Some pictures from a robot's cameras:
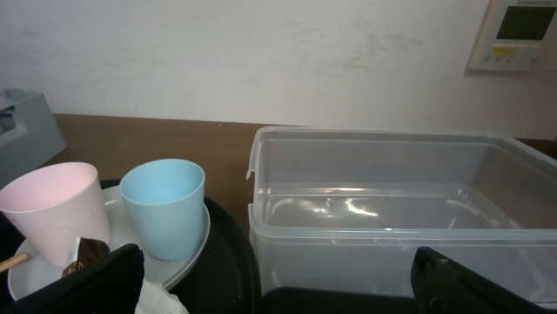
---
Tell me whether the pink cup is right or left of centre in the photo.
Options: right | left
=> left
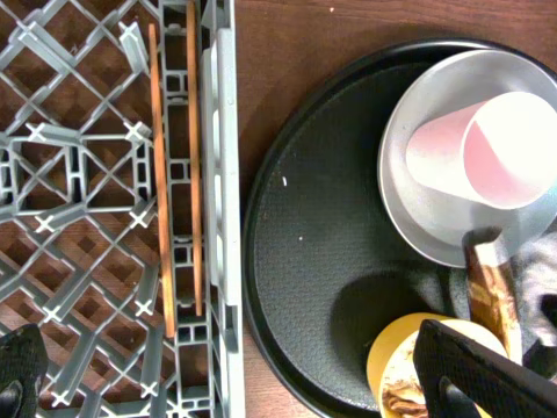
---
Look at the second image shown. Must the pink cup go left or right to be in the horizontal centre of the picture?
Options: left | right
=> left
